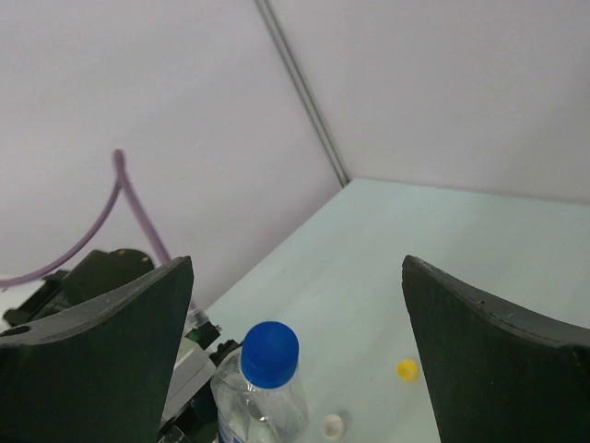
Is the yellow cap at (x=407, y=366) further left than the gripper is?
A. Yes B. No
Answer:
B. No
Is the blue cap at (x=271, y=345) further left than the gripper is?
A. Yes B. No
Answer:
A. Yes
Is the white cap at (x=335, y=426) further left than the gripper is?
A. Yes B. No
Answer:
B. No
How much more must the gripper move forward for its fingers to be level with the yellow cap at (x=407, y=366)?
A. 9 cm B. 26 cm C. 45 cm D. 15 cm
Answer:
A. 9 cm
